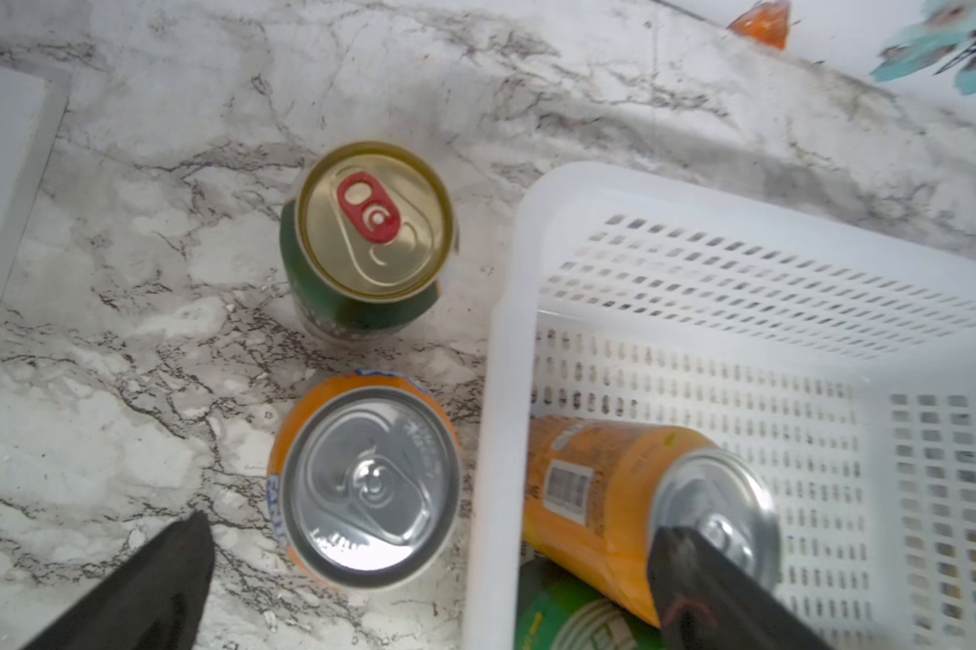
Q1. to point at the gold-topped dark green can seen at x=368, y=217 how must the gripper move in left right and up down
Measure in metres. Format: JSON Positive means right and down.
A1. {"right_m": -0.020, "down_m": -0.033}

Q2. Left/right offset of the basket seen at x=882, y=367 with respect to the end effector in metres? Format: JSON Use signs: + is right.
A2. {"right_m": 0.303}

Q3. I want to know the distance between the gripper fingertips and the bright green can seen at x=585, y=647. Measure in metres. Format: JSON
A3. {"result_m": 0.124}

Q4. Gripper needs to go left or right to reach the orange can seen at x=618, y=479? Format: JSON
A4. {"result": "right"}

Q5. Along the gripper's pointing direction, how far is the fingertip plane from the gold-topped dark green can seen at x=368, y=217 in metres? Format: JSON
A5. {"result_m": 0.087}

